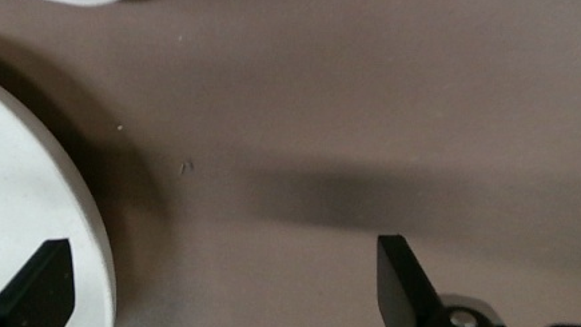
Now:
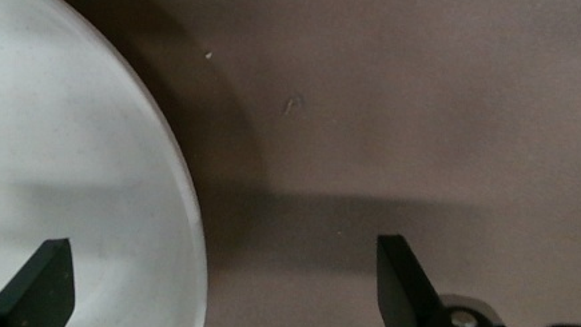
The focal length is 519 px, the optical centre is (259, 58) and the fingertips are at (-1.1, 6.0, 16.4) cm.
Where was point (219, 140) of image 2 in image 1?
[130, 191]
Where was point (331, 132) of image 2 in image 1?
[215, 188]
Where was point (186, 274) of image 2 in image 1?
[99, 298]
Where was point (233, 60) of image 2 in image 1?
[139, 132]
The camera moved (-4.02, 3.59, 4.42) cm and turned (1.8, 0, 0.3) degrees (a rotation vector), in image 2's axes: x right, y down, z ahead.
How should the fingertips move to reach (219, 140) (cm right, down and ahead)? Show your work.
In image 1: (130, 191)
Lens distortion: small
Corrected for the turn = (130, 191) rotated by (-1.8, 0, -0.3) degrees = (130, 209)
Shift in x = 130 - 219 = -89 px
Pixels from centre = 130 - 259 = -129 px
Depth = (focal length * move right - pixels from centre * move ahead) / shift = (519 * (-4.02) - (-129) * 4.42) / (-89) = (-2086.38 - (-570.18)) / (-89) = -1516.2 / (-89) = 17.0 cm
Right of the camera = (x - centre x) * depth / focal length = (219 - 259) * 17.0 / 519 = -1.3 cm
Down from the camera = (y - centre y) * depth / focal length = (140 - 58) * 17.0 / 519 = 2.7 cm
Offset = (right, down, depth) - fingertips = (-1.3, 2.7, 17.0) - (-1.1, 6.0, 16.4) = (-0.2, -3.3, 0.6) cm
Would closing now pinch that exact spot? no
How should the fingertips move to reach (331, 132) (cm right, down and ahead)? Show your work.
In image 1: (215, 188)
Lens distortion: small
Corrected for the turn = (215, 188) rotated by (-1.8, 0, -0.3) degrees = (215, 206)
Shift in x = 215 - 331 = -116 px
Pixels from centre = 215 - 259 = -44 px
Depth = (focal length * move right - pixels from centre * move ahead) / shift = (519 * (-4.02) - (-44) * 4.42) / (-116) = (-2086.38 - (-194.48)) / (-116) = -1891.9 / (-116) = 16.3 cm
Right of the camera = (x - centre x) * depth / focal length = (331 - 259) * 16.3 / 519 = 2.3 cm
Down from the camera = (y - centre y) * depth / focal length = (132 - 58) * 16.3 / 519 = 2.3 cm
Offset = (right, down, depth) - fingertips = (2.3, 2.3, 16.3) - (-1.1, 6.0, 16.4) = (3.4, -3.7, -0.1) cm
Would closing now pinch that exact spot? no
